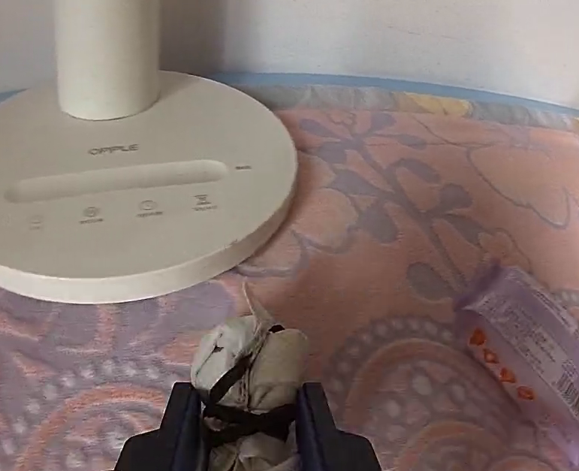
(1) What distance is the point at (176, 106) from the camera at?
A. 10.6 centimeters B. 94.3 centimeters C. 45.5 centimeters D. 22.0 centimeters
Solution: D
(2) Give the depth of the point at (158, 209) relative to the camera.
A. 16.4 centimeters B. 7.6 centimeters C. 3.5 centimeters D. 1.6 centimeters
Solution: A
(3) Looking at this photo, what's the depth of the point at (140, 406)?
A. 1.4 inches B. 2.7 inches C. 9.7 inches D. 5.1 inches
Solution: D
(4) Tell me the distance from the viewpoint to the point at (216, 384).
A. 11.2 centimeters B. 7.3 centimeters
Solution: A
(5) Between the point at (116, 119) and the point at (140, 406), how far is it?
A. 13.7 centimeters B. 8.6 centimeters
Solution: A
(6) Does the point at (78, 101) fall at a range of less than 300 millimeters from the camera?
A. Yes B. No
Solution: A
